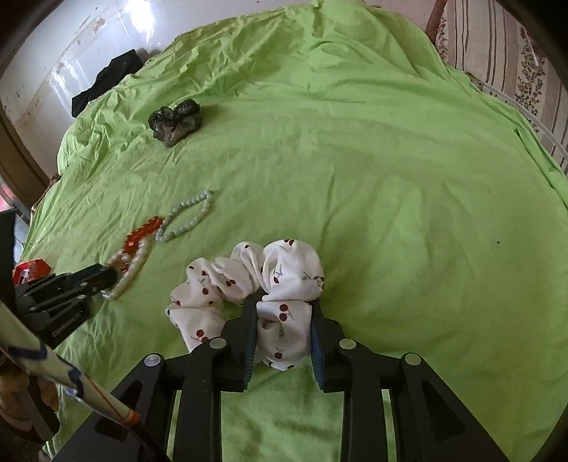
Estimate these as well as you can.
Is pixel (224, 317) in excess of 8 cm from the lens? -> Yes
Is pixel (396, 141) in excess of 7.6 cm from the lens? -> Yes
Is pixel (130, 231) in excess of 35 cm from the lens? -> No
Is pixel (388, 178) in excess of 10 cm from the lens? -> Yes
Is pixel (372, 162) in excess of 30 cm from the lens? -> No
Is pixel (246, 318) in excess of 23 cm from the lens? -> No
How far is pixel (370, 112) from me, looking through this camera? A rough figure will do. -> 21 cm
